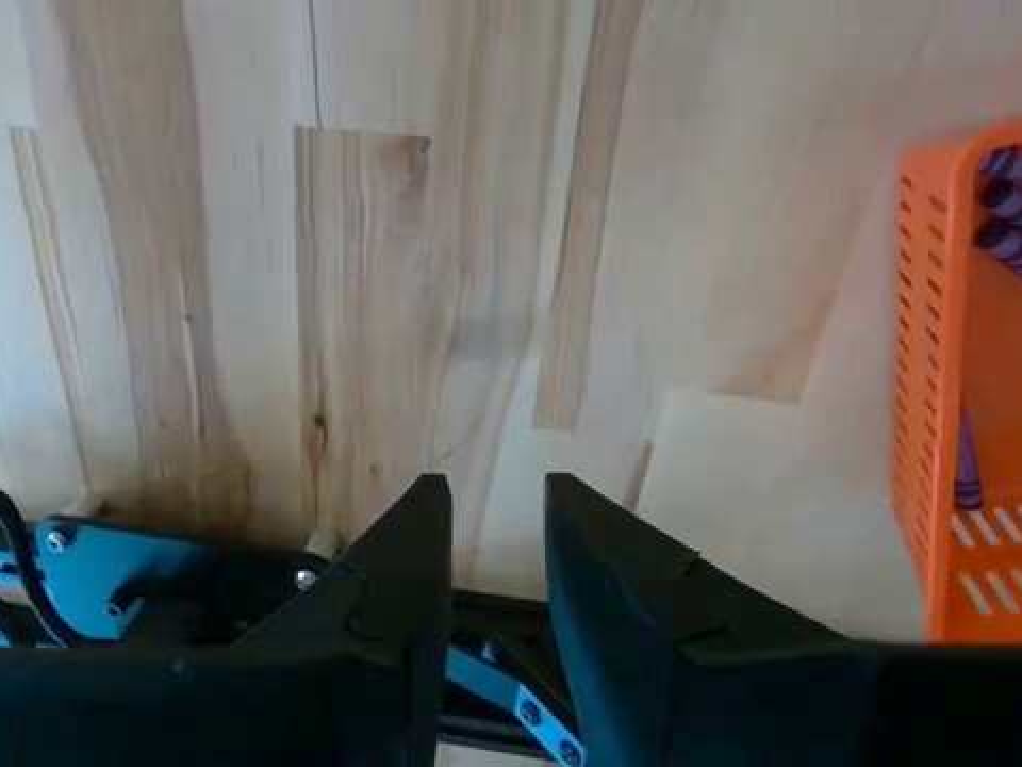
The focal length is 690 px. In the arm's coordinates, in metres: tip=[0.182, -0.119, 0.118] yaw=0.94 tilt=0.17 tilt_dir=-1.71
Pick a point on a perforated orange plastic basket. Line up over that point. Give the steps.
Perforated orange plastic basket: at (1010, 384)
Where the gripper would land: (532, 281)
Error right in the image: about 0.153 m
Error up in the image: about -0.027 m
Image right, in the arm's axes = (cos(yaw), sin(yaw)) = (cos(0.94), sin(0.94)) = (0.590, 0.808)
Image up, in the arm's axes = (-sin(yaw), cos(yaw)) = (-0.808, 0.590)
Move = error right * image right + error up * image up = 0.153 * (0.590, 0.808) + (-0.027) * (-0.808, 0.590) = (0.112, 0.108) m
Goal = tip + move = (0.182, -0.119) + (0.112, 0.108) = (0.294, -0.011) m
Length of the move = sqrt(0.112^2 + 0.108^2) = 0.156 m
Lined up to begin with (within 0.02 m)? 0.156 >= 0.02, so no
